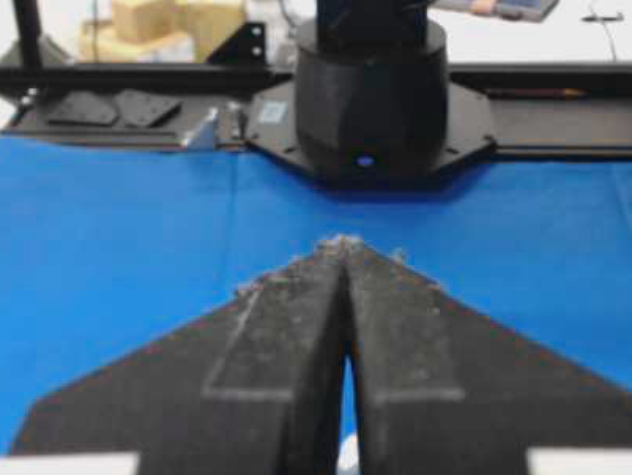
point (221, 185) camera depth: 78.3 cm.
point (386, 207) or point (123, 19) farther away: Point (123, 19).
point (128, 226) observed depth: 73.5 cm.
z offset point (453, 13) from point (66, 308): 55.1 cm.
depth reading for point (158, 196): 77.1 cm.
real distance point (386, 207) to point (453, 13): 52.3 cm.
